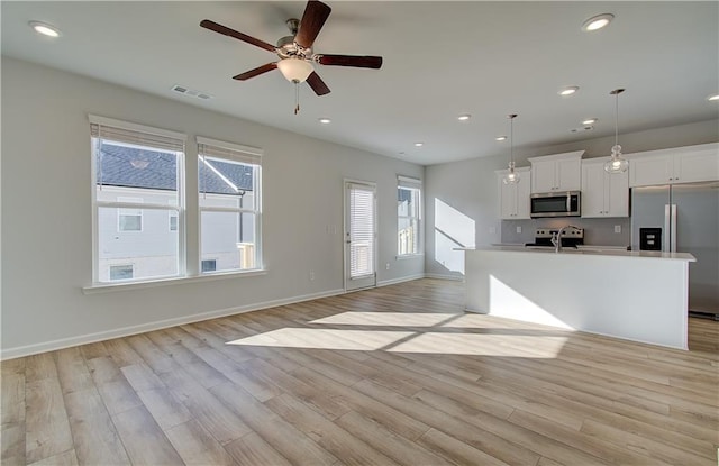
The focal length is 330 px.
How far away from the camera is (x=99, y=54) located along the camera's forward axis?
118 inches

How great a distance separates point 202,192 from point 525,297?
4.51m

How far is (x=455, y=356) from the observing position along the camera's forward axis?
3.12 meters

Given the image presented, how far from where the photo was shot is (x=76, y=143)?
3.44m

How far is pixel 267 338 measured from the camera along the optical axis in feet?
11.9

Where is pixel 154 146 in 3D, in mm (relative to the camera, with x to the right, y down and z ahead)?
(-2465, -1040, 3939)

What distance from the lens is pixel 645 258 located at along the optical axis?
345 centimetres

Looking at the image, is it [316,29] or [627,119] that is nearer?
[316,29]

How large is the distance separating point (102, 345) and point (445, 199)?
22.2 feet

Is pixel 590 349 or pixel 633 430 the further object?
pixel 590 349

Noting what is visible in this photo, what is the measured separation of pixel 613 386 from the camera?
2521 millimetres

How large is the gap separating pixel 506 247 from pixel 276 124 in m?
3.99

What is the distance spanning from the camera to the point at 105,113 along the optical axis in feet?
11.8

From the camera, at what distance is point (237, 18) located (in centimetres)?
248

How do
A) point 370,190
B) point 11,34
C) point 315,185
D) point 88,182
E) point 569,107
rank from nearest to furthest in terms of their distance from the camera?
point 11,34
point 88,182
point 569,107
point 315,185
point 370,190

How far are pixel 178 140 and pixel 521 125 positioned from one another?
4.86 metres

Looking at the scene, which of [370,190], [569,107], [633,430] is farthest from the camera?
[370,190]

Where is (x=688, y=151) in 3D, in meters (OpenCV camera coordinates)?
(4.67, -1.16, 4.65)

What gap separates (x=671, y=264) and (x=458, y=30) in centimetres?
314

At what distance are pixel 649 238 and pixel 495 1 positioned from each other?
4.53 metres

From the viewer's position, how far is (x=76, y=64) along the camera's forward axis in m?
3.20

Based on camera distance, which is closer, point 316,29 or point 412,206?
point 316,29

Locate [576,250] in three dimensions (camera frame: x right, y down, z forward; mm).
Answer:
(2830, 234, 4266)
